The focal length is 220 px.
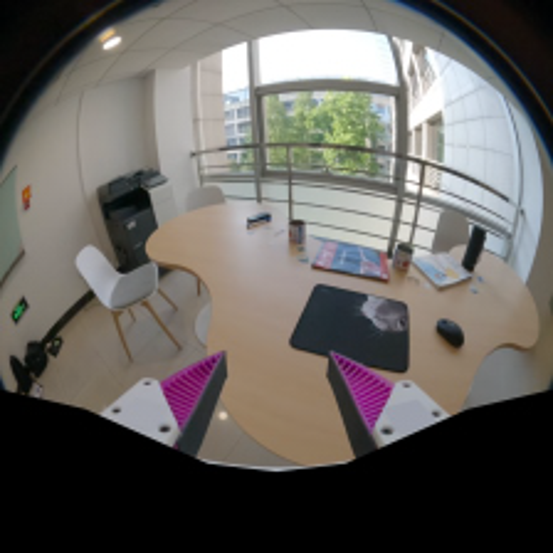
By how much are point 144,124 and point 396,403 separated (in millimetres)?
3109

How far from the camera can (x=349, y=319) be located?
541 mm

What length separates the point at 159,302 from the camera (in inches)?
69.16

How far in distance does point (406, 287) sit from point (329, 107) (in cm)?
188.1

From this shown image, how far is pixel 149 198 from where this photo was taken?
5.489ft

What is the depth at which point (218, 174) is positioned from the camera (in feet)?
8.345

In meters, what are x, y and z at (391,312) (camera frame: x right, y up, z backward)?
(0.325, -0.104, -0.548)

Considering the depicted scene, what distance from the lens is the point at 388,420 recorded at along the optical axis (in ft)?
0.213

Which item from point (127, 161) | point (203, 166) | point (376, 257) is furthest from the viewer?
point (203, 166)

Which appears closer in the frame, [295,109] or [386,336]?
[386,336]

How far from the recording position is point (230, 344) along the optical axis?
19.65 inches

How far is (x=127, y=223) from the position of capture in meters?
1.528

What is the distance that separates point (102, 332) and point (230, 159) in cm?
238.8

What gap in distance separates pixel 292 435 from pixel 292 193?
2.172 meters

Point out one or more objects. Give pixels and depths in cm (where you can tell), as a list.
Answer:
- white chair [112,282]: 119.2 cm
- black mouse mat [341,324]: 53.0 cm
- large wooden table [248,285]: 68.7 cm
- small grey mouse [450,332]: 42.4 cm
- colourful book [349,257]: 78.8 cm
- black speaker [472,245]

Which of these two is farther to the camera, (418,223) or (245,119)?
(245,119)

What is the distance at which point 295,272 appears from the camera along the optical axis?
73.2 cm

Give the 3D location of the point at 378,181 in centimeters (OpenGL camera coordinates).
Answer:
(96.7, 89.4, -174.3)
